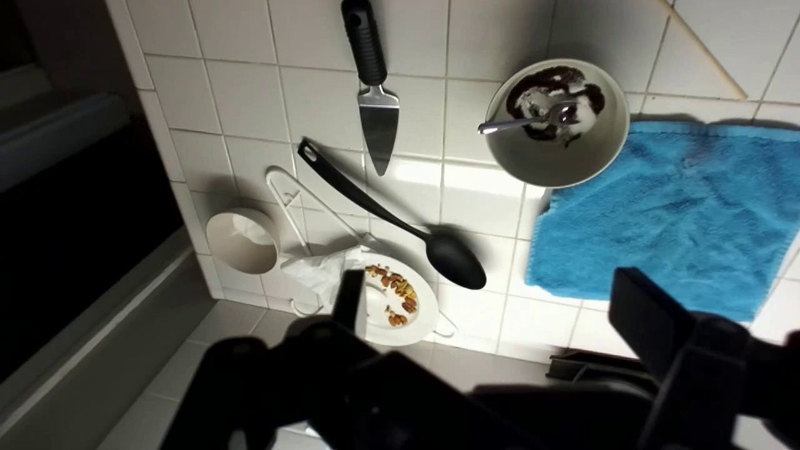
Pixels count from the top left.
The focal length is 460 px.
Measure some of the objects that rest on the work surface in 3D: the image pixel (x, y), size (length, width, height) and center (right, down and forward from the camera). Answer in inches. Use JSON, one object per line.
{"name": "white bowl", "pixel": [542, 164], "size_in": [5.6, 5.1, 2.2], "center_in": [6.9, -4.5, 20.2]}

